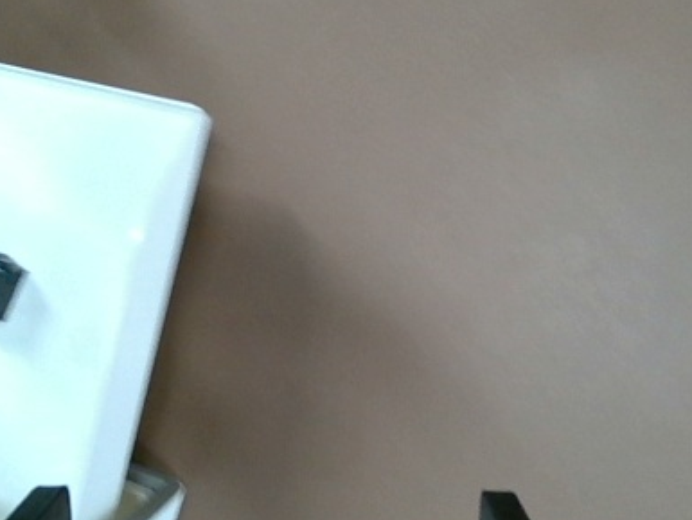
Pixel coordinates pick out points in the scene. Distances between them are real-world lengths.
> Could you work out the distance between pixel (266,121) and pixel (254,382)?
6.5in
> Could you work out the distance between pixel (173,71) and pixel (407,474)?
11.6in
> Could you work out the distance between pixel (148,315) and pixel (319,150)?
5.7in
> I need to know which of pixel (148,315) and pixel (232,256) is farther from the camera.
Pixel (232,256)
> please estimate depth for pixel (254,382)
17.5in
